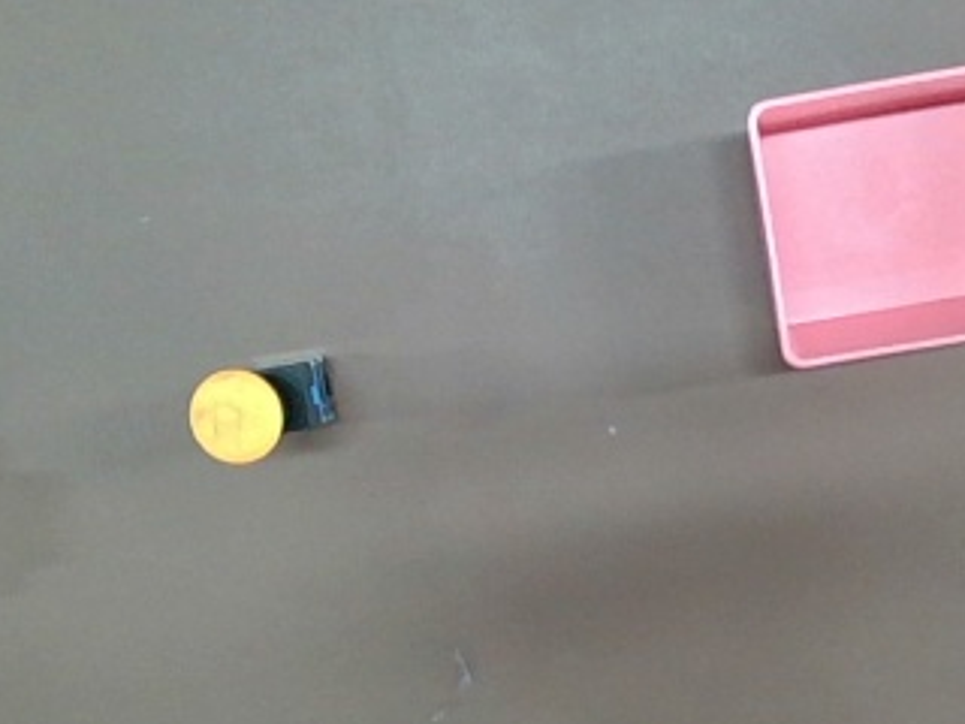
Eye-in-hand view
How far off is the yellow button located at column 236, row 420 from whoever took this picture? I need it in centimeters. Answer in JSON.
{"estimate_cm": 46.8}
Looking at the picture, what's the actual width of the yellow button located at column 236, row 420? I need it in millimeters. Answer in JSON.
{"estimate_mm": 37}
